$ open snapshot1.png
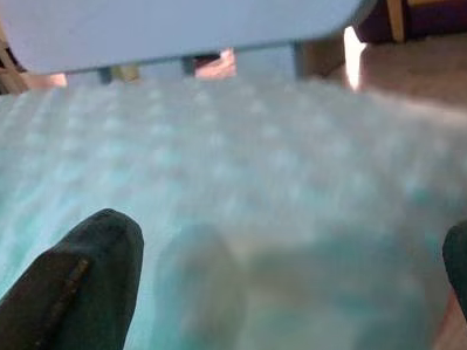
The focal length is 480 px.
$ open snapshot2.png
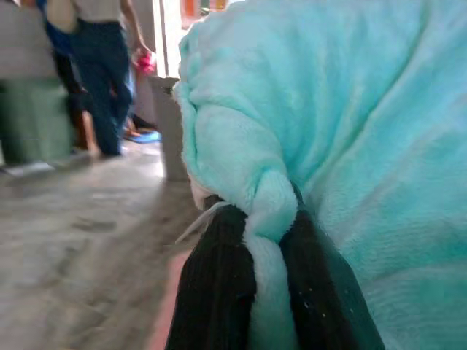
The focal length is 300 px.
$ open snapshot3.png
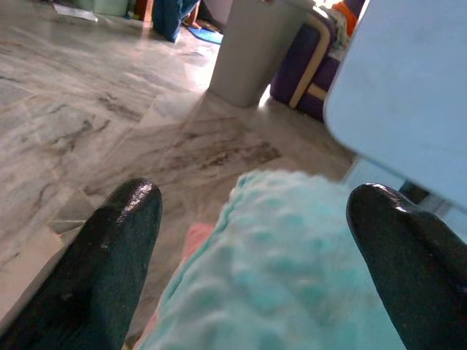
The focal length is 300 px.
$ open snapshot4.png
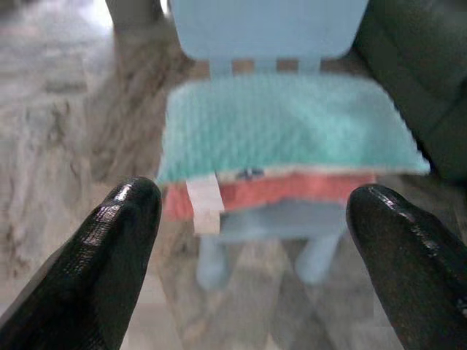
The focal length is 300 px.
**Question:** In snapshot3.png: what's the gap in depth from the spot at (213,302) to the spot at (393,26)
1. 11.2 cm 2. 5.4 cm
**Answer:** 1

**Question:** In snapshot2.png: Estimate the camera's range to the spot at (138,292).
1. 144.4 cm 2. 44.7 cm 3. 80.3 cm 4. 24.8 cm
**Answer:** 3

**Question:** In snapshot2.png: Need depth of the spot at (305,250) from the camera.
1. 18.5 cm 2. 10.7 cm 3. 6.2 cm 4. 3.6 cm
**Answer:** 3

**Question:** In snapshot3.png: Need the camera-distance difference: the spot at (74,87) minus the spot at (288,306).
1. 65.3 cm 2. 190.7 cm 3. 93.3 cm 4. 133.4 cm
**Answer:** 3

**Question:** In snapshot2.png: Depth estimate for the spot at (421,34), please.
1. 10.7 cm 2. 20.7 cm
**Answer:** 1

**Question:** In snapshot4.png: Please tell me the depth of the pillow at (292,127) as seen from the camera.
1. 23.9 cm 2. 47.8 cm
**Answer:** 2

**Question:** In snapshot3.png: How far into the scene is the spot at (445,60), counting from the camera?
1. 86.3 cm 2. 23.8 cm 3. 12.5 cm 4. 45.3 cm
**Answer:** 2

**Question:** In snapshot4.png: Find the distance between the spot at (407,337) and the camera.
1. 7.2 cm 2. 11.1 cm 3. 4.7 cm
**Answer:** 1

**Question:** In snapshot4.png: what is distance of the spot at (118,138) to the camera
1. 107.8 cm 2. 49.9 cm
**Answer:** 1

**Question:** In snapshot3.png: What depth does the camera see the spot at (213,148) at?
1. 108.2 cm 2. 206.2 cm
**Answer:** 1

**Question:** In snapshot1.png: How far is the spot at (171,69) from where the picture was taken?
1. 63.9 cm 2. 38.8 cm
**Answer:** 2

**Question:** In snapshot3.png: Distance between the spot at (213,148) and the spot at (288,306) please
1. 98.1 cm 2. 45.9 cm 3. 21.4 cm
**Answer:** 1

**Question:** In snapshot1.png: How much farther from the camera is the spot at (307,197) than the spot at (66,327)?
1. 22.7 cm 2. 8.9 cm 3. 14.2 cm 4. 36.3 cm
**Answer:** 2

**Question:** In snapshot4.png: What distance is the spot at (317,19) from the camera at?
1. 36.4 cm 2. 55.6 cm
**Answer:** 2

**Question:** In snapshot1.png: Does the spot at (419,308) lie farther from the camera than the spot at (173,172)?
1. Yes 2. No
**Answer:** 2

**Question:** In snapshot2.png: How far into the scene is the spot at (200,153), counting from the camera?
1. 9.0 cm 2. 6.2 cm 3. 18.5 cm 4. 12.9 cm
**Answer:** 1

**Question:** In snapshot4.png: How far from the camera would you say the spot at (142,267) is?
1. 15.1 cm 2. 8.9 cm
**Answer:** 2

